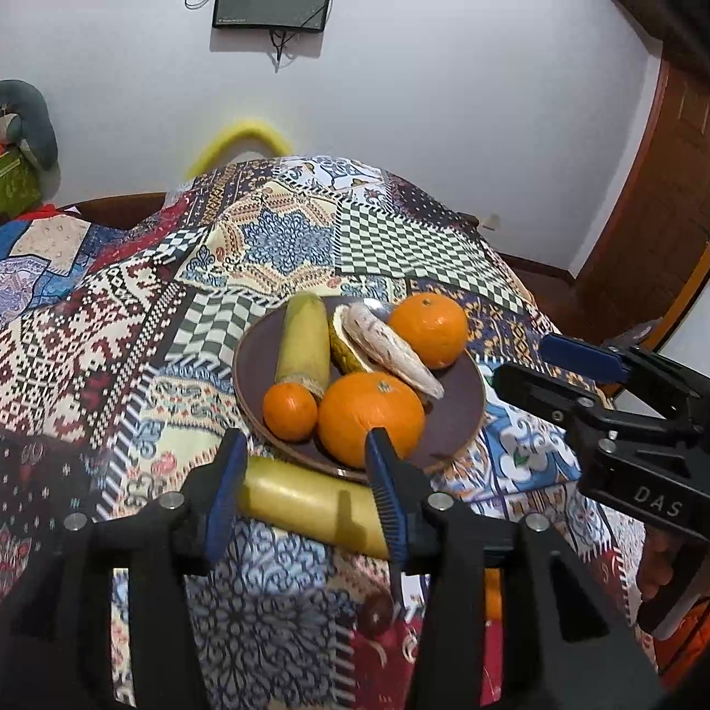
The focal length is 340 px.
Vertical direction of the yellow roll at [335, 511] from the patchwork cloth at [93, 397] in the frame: down
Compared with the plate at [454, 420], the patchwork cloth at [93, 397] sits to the left in the photo.
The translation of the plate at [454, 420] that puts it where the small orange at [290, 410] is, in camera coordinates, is 0.12m to the left, 0.02m up and 0.04m back.
